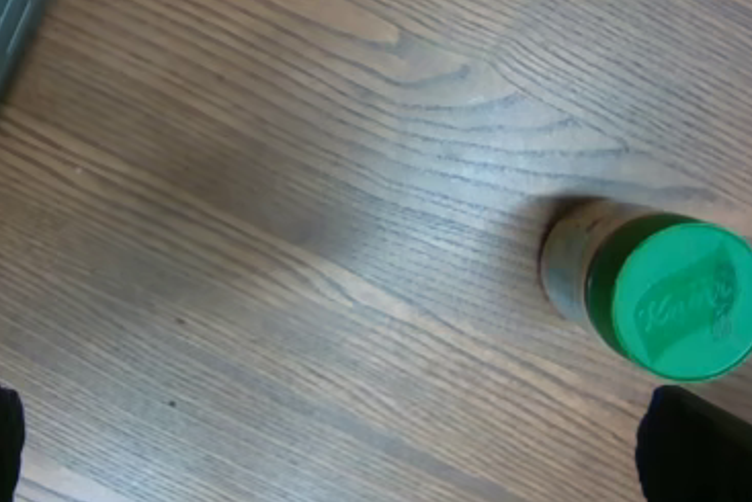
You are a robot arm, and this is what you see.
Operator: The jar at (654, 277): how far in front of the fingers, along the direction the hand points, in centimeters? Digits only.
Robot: 14.8
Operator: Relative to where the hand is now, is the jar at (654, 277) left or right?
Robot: right
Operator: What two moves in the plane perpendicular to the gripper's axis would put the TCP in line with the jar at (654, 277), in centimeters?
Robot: 13.2 to the right, then 7.8 down
